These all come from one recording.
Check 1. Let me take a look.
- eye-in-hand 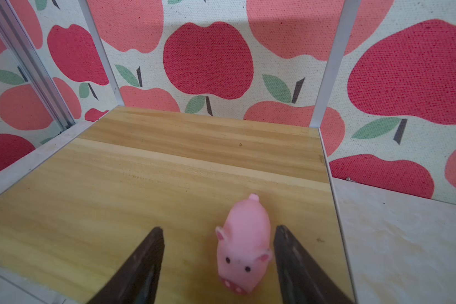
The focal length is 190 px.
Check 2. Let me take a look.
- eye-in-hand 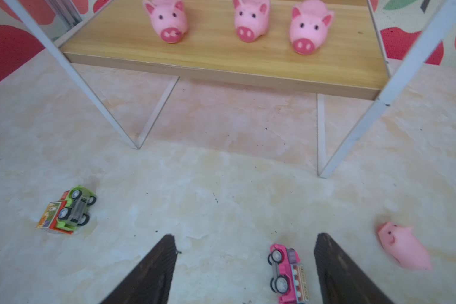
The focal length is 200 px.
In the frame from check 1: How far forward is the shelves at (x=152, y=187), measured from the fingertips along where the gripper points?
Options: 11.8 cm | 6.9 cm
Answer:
6.9 cm
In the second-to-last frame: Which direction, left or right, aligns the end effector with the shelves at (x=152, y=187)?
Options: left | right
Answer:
left
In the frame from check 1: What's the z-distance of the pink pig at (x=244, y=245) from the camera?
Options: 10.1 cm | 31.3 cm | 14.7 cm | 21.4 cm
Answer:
10.1 cm
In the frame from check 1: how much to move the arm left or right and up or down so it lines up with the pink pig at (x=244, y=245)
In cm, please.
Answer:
1.4 cm to the right / 0.8 cm down
